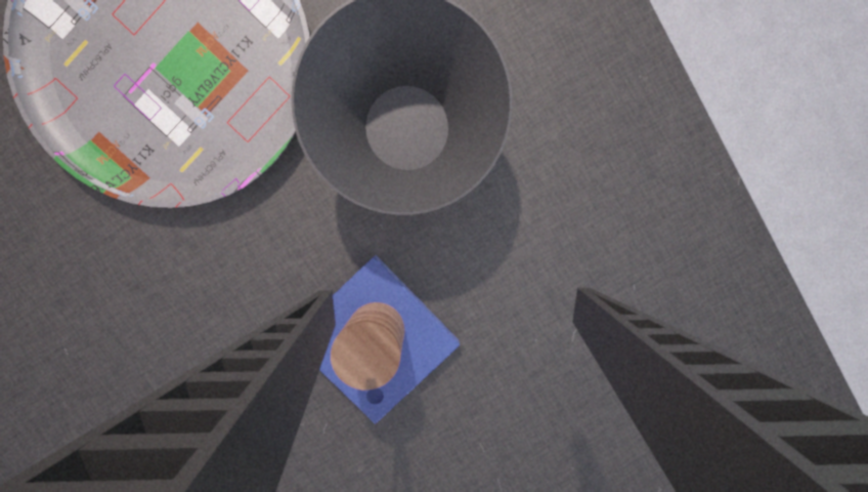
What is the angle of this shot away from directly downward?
5°.
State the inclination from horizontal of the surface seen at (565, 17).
0°.
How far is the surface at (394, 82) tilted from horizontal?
57°.
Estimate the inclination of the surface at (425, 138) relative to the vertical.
90°.
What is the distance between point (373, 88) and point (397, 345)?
130 millimetres.
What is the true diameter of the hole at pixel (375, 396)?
10 millimetres.
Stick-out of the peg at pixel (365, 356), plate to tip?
38 millimetres.
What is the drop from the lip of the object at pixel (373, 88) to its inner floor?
42 millimetres.
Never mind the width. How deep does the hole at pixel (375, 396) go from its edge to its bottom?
4 millimetres.
